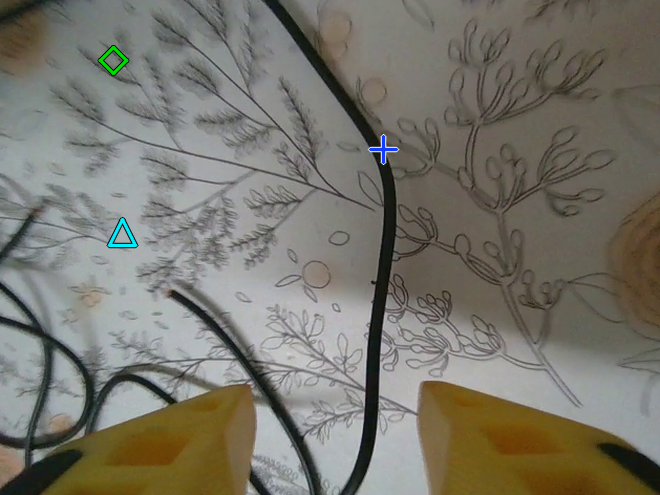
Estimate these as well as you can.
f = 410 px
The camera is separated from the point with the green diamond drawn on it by 0.134 m.
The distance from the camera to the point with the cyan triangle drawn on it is 0.147 m.
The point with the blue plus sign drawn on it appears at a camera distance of 0.111 m.
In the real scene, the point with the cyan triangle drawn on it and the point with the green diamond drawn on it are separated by 0.058 m, point to point.
